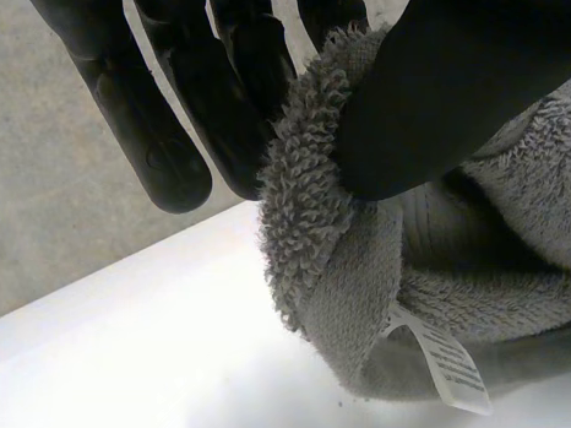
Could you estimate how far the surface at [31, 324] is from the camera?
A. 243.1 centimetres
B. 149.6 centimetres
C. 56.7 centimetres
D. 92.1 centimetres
C
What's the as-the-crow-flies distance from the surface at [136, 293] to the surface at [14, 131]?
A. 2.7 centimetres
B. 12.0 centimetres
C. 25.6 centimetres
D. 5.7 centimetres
C
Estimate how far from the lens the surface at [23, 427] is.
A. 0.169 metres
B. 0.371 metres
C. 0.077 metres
B
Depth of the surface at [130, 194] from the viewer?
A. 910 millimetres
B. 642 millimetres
B
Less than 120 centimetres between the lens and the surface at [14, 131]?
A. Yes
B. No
A
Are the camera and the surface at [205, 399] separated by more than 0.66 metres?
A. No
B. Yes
A
